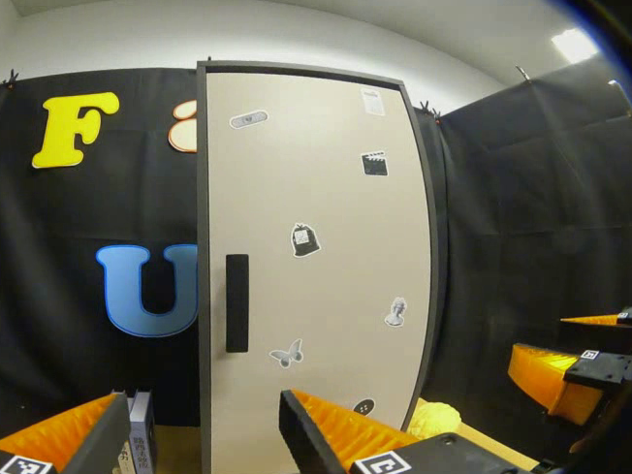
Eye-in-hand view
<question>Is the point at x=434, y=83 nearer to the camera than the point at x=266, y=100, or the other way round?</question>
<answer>Going with the point at x=266, y=100.</answer>
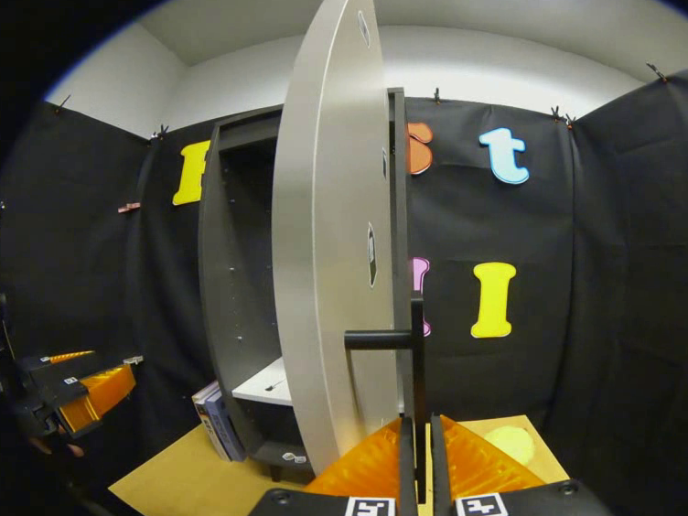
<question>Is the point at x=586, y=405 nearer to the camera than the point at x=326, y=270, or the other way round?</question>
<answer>Going with the point at x=326, y=270.</answer>
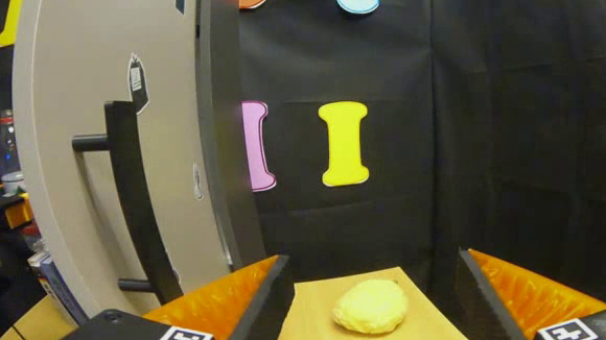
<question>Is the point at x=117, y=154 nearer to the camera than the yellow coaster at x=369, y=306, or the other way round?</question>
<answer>Going with the point at x=117, y=154.</answer>
